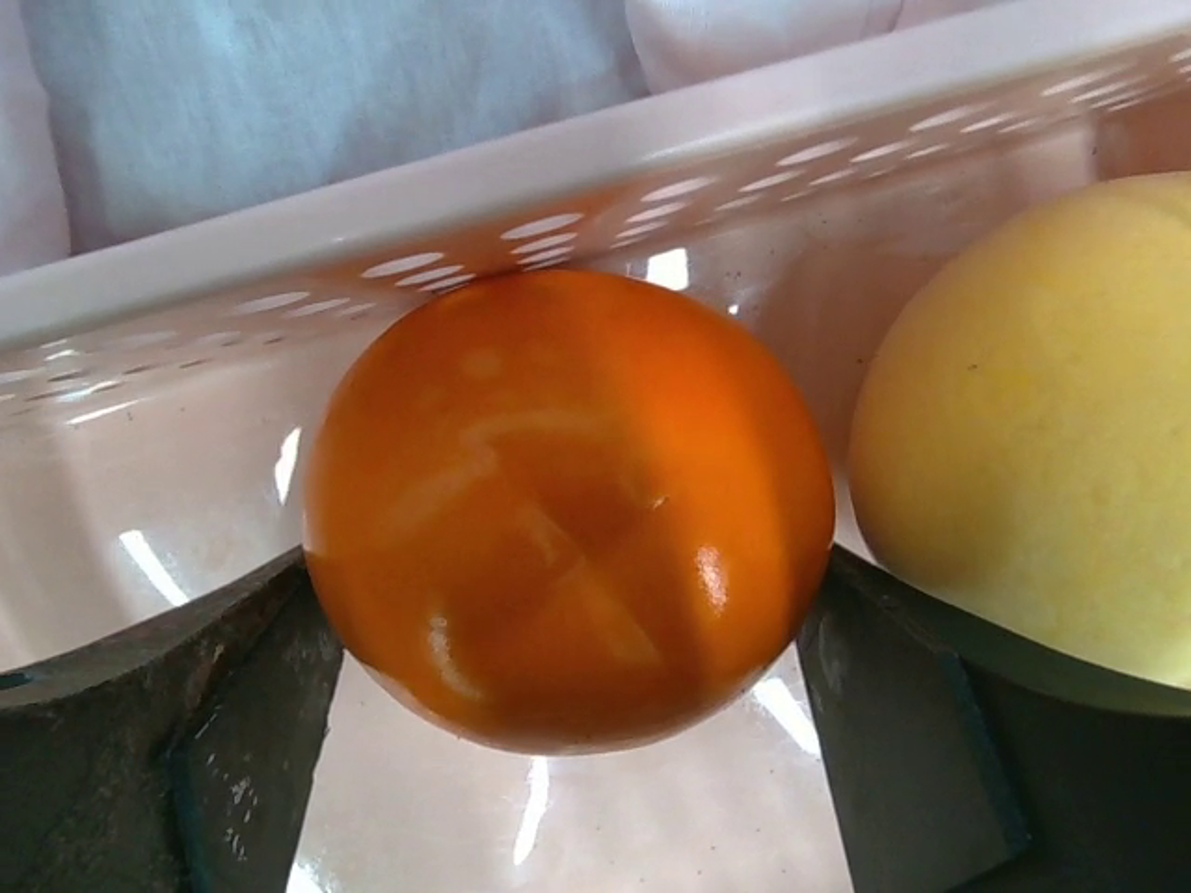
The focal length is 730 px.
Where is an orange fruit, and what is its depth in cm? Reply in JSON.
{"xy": [572, 501], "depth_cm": 9.5}
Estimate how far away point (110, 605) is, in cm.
15.0
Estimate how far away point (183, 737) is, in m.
0.09
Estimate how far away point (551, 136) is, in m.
0.07
